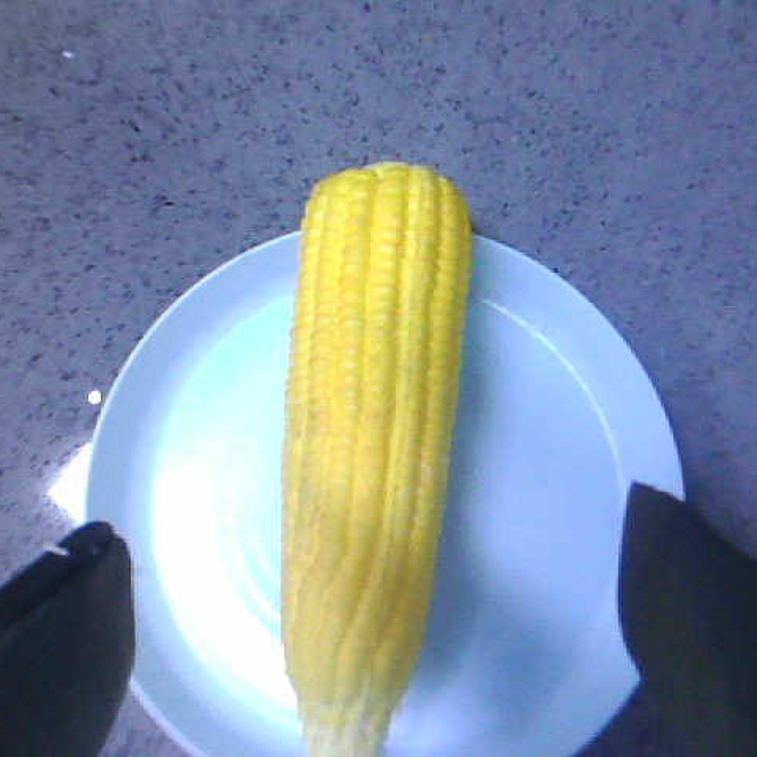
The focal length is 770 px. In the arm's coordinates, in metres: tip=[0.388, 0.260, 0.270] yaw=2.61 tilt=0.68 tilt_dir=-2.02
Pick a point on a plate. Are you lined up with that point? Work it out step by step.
Plate: pixel (525, 671)
Going straight down, the gripper lands at: (410, 594)
Offset right in the image ≈ 0.032 m
Offset up in the image ≈ -0.022 m
Image right, in the arm's axes = (cos(yaw), sin(yaw)) = (cos(2.61), sin(2.61)) = (-0.862, 0.507)
Image up, in the arm's axes = (-sin(yaw), cos(yaw)) = (-0.507, -0.862)
Move = offset right · image right + offset up · image up = 0.032 · (-0.862, 0.507) + (-0.022) · (-0.507, -0.862) = (-0.016, 0.035) m
Goal = tip + move = (0.388, 0.260) + (-0.016, 0.035) = (0.372, 0.295) m
Distance to move = √((-0.016)² + 0.035²) = 0.038 m
Lined up (within 0.02 m)? 0.038 ≥ 0.02, so no
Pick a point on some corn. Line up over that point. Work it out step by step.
Corn: pixel (387, 248)
Going straight down, the gripper lands at: (410, 594)
Offset right in the image ≈ -0.002 m
Offset up in the image ≈ 0.090 m
Image right, in the arm's axes = (cos(yaw), sin(yaw)) = (cos(2.61), sin(2.61)) = (-0.862, 0.507)
Image up, in the arm's axes = (-sin(yaw), cos(yaw)) = (-0.507, -0.862)
Move = offset right · image right + offset up · image up = -0.002 · (-0.862, 0.507) + 0.090 · (-0.507, -0.862) = (-0.044, -0.079) m
Goal = tip + move = (0.388, 0.260) + (-0.044, -0.079) = (0.344, 0.181) m
Distance to move = √((-0.044)² + (-0.079)²) = 0.090 m
Lined up before moving (within 0.02 m)? 0.090 ≥ 0.02, so no
